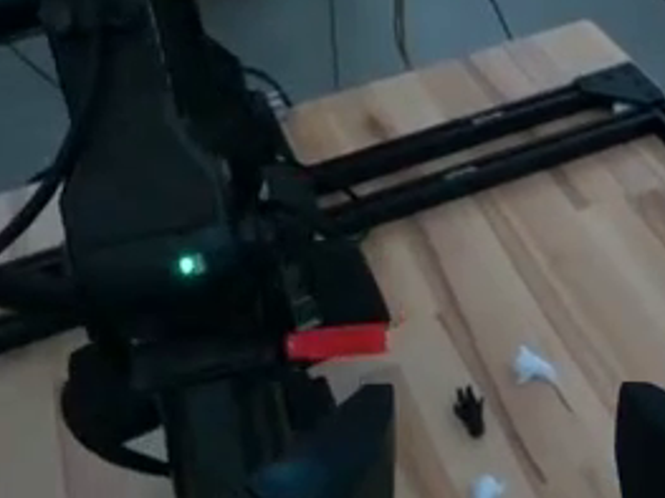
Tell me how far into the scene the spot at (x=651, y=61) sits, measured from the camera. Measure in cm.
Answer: 218.5
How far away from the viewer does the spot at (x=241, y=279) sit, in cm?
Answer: 33.1
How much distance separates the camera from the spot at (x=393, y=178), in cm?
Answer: 70.2
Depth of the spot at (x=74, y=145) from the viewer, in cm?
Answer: 32.5
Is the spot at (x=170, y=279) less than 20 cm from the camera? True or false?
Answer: False
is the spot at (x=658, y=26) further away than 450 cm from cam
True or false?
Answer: False
